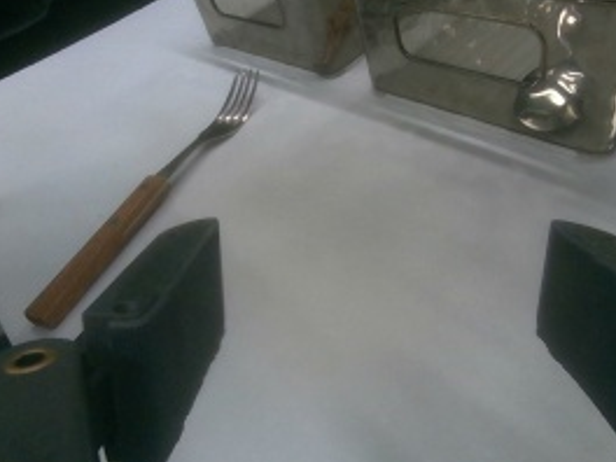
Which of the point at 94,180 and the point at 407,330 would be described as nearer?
the point at 407,330

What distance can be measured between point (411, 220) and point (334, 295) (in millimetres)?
52

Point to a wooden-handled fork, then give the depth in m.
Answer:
(145,201), 0.281 m

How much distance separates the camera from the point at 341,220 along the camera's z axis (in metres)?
0.248

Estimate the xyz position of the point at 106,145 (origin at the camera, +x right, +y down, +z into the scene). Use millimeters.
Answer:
(-138, -59, 354)

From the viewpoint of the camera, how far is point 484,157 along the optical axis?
0.828ft

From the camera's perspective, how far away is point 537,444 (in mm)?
158

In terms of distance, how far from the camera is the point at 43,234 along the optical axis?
30.2cm

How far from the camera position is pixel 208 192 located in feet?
0.948

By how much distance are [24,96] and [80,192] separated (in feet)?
0.605

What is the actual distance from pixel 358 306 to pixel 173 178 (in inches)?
5.99

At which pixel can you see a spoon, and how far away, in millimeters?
(554, 96), 224 millimeters

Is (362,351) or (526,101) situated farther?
(526,101)

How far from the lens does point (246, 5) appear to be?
35.6cm

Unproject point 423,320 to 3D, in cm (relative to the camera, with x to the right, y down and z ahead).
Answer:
(4.6, 3.5, 19.9)

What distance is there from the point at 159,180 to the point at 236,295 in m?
0.095

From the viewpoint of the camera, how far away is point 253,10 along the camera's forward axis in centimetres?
35.3

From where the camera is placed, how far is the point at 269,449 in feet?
0.592

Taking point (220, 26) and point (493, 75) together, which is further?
point (220, 26)
